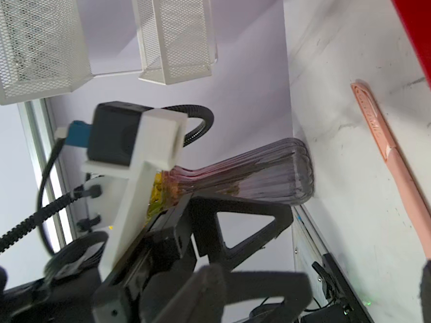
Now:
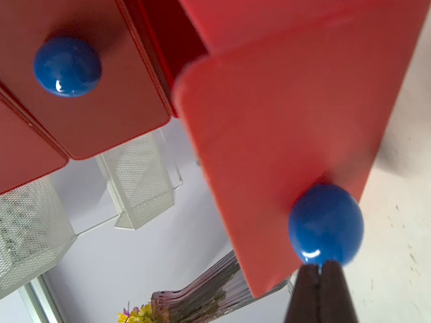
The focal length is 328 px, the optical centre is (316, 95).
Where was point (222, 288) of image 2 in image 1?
[238, 184]
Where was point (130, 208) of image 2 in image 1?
[165, 62]
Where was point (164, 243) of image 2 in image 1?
hidden
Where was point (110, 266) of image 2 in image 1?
hidden
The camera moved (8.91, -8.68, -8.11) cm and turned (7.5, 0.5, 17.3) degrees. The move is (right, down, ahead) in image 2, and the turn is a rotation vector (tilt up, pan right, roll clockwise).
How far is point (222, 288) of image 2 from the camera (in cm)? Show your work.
Same point in image 1: (238, 184)
Lens distortion: small, but non-square pixels can throw off triangulation
Depth ≈ 55.1 cm
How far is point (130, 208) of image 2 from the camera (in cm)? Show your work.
Same point in image 1: (165, 62)
Lens distortion: small, but non-square pixels can throw off triangulation
Depth ≈ 49.0 cm
